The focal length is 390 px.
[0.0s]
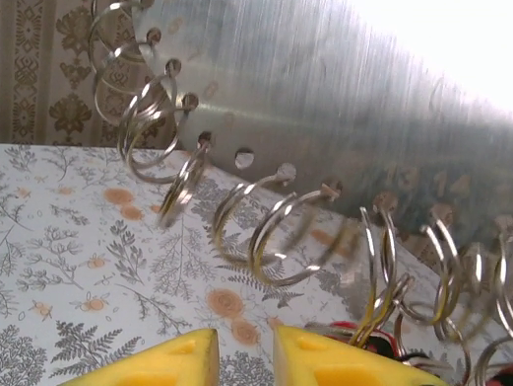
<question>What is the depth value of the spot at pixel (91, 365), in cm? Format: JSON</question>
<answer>{"estimate_cm": 29.7}</answer>
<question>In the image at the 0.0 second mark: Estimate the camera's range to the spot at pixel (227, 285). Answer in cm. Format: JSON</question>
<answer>{"estimate_cm": 43.3}</answer>
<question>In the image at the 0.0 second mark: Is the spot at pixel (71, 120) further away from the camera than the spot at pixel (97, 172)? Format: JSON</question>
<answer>{"estimate": true}</answer>
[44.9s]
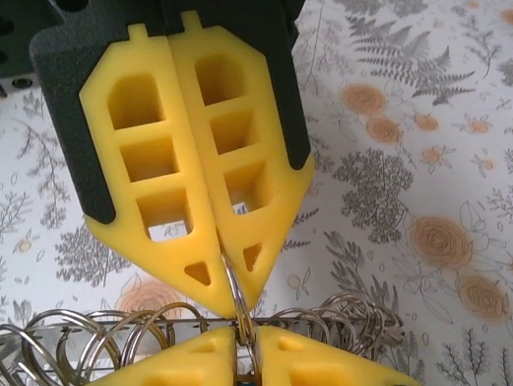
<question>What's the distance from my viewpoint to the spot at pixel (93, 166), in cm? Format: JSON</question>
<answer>{"estimate_cm": 7.6}</answer>
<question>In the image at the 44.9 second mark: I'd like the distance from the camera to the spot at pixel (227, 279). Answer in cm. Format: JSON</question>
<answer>{"estimate_cm": 8.5}</answer>
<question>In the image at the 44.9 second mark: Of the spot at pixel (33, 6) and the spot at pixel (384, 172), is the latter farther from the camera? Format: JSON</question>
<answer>{"estimate": true}</answer>
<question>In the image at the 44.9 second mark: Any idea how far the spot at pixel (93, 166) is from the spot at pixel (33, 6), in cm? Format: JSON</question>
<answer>{"estimate_cm": 4.0}</answer>
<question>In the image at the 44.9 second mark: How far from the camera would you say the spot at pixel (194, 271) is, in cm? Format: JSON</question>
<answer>{"estimate_cm": 8.6}</answer>
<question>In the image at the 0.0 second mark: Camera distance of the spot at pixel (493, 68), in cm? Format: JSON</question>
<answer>{"estimate_cm": 7.5}</answer>
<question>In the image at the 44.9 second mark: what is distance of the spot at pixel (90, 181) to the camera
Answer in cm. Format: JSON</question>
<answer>{"estimate_cm": 7.6}</answer>
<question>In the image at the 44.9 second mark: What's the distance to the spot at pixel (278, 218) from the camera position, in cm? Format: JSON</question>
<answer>{"estimate_cm": 8.9}</answer>
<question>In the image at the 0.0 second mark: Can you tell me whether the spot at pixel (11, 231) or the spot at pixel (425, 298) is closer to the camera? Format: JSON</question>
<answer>{"estimate": "spot at pixel (11, 231)"}</answer>
